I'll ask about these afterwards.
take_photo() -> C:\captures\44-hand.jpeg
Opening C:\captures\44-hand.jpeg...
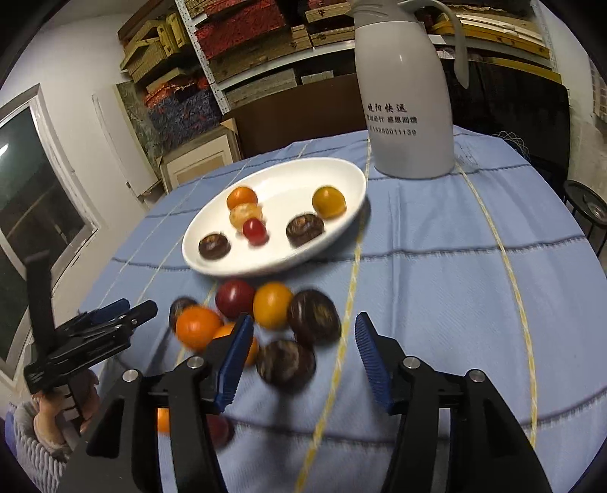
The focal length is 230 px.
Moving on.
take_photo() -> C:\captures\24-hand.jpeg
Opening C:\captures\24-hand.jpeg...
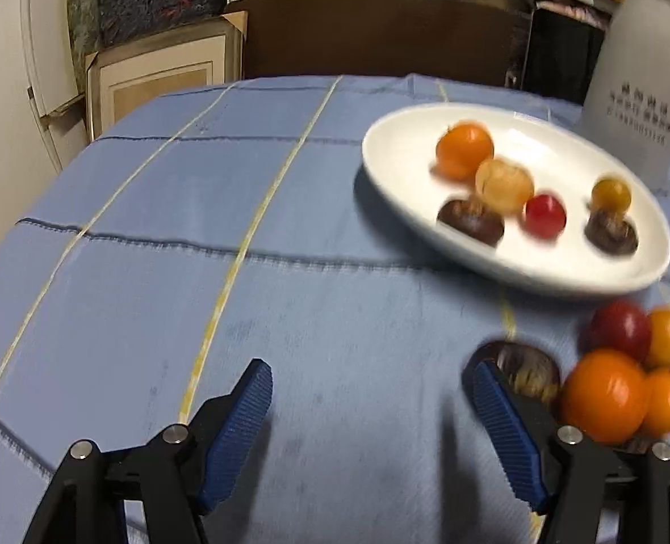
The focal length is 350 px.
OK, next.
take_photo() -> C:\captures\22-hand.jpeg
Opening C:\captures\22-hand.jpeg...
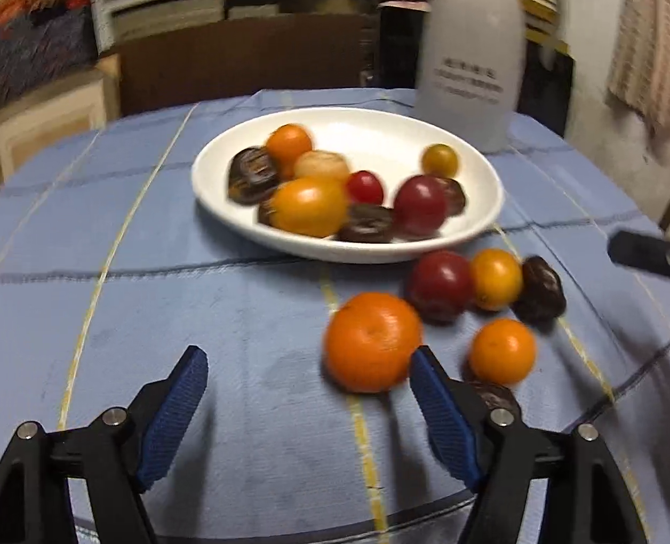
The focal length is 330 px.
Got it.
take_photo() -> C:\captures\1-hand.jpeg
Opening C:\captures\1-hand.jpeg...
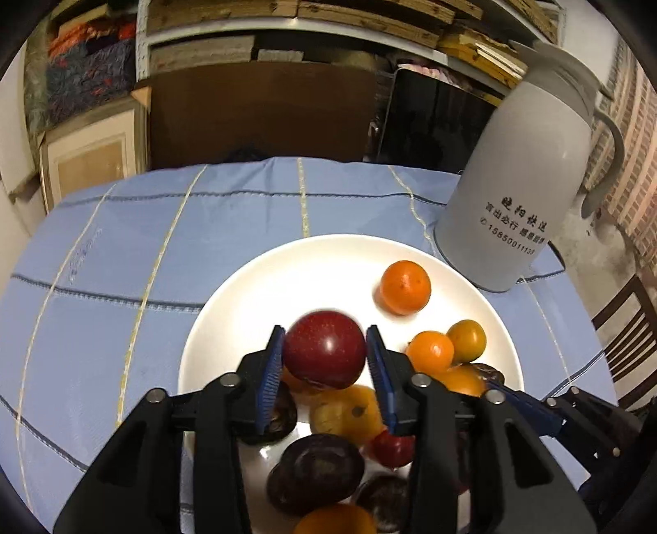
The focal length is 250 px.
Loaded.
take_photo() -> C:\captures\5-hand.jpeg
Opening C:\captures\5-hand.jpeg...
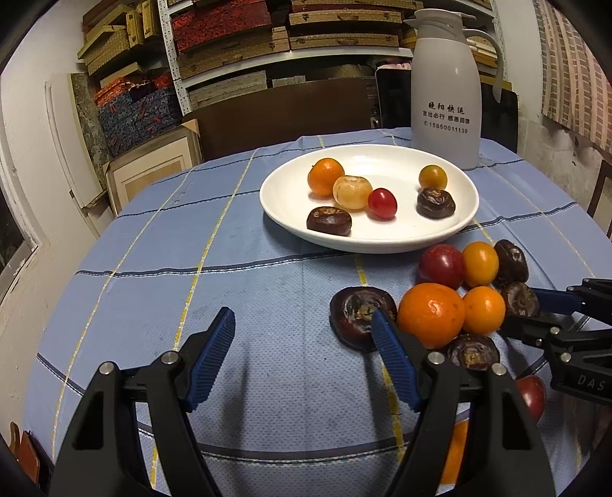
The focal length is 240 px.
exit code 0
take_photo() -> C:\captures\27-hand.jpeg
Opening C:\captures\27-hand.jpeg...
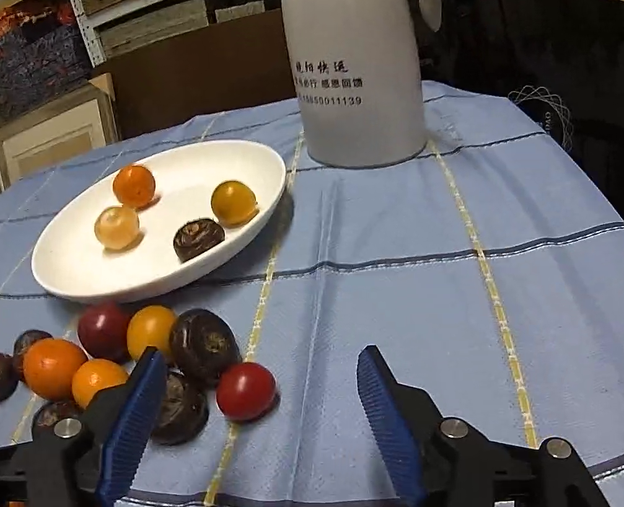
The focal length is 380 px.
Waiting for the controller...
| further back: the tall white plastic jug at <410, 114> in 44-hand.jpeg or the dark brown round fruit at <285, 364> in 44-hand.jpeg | The tall white plastic jug |
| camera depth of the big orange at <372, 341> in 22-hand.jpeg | 13.4 cm |
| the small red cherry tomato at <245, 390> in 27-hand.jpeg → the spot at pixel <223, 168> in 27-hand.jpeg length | 28.6 cm |
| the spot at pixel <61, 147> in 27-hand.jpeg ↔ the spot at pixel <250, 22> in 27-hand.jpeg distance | 79.9 cm |
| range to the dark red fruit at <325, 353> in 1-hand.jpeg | 9.6 cm |
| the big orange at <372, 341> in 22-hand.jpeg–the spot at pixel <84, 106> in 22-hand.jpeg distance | 118.0 cm |
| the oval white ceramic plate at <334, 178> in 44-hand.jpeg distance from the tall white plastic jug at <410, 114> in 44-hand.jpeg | 14.6 cm |
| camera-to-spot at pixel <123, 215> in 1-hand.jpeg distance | 25.4 cm |
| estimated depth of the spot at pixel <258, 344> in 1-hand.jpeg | 17.5 cm |
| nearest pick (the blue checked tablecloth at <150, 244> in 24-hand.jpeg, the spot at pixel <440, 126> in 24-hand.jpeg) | The blue checked tablecloth at <150, 244> in 24-hand.jpeg |
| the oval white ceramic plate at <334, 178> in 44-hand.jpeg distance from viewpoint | 32.6 cm |
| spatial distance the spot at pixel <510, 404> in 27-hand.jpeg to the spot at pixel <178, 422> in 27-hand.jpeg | 17.0 cm |
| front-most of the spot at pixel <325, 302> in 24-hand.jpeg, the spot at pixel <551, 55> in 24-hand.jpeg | The spot at pixel <325, 302> in 24-hand.jpeg |
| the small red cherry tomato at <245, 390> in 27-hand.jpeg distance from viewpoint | 17.7 cm |
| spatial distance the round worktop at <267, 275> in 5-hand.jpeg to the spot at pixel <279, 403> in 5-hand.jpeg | 11.3 cm |
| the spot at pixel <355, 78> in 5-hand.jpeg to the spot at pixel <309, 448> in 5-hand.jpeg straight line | 123.2 cm |
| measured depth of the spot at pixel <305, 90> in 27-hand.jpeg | 36.4 cm |
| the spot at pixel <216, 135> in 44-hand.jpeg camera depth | 107.6 cm |
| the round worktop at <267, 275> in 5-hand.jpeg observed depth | 20.9 cm |
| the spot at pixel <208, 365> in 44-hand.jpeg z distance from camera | 7.3 cm |
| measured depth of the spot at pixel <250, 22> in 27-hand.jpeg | 98.7 cm |
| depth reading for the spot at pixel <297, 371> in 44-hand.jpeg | 14.4 cm |
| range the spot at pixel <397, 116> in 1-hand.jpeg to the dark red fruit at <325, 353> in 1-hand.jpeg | 96.5 cm |
